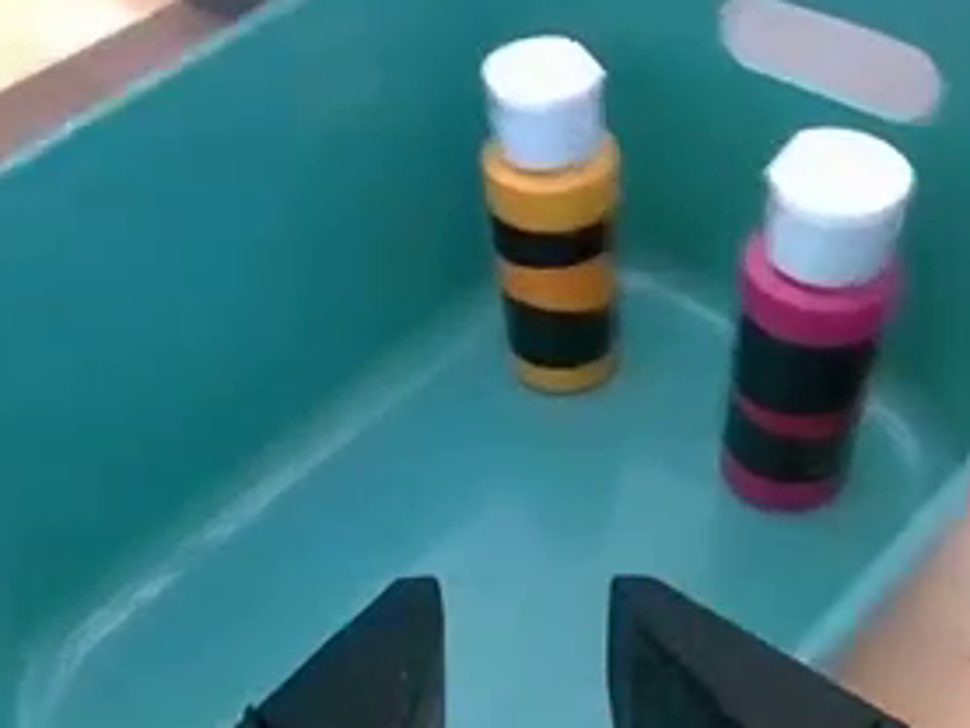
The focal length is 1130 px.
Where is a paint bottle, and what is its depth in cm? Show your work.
Location: (821, 278)
Edges: (742, 310), (881, 330)
Apparent size = √((881 - 742)² + (330 - 310)²) = 140 px
Actual size ≈ 2.9 cm
Distance from the camera = focal length · actual size / apparent size = 1130 · 2.9 / 140 = 23.4 cm
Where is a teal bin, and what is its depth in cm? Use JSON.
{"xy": [68, 460], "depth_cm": 28.1}
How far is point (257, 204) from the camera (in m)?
0.290
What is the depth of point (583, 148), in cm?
27.7
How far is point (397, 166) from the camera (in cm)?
31.4
